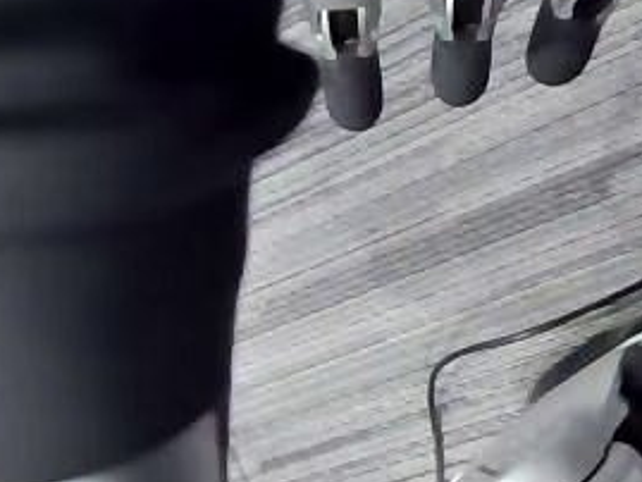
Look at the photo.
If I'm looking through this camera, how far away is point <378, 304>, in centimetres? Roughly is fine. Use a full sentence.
The estimated depth of point <378, 304> from the camera is 66 centimetres.
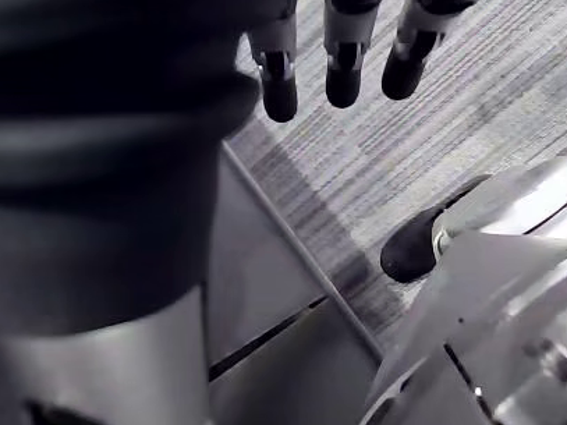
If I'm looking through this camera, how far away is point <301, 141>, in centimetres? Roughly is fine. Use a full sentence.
The estimated depth of point <301, 141> from the camera is 65 centimetres.
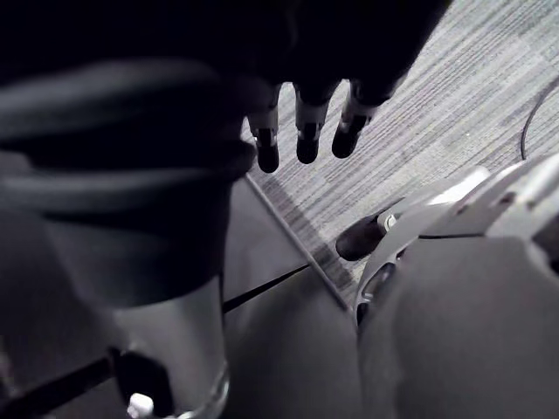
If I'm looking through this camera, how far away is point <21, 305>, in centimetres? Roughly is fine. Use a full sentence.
The estimated depth of point <21, 305> from the camera is 9 centimetres.
